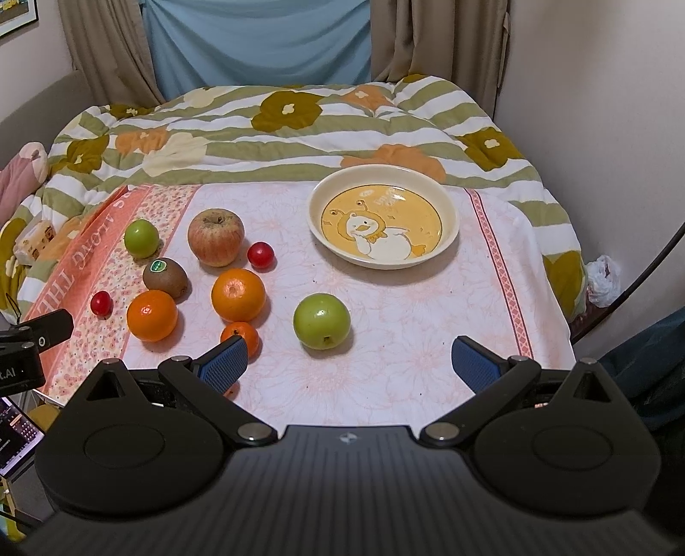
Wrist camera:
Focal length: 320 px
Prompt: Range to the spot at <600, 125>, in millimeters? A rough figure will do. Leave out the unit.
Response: 679

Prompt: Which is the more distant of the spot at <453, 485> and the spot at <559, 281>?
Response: spot at <559, 281>

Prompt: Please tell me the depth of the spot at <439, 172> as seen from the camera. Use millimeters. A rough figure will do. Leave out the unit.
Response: 808

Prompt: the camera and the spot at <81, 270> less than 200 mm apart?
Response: No.

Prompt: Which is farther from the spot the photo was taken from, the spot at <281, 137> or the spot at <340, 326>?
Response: spot at <281, 137>

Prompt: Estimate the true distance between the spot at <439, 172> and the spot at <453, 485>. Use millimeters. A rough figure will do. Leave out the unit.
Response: 849

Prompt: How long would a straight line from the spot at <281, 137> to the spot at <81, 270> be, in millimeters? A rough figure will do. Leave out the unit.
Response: 743

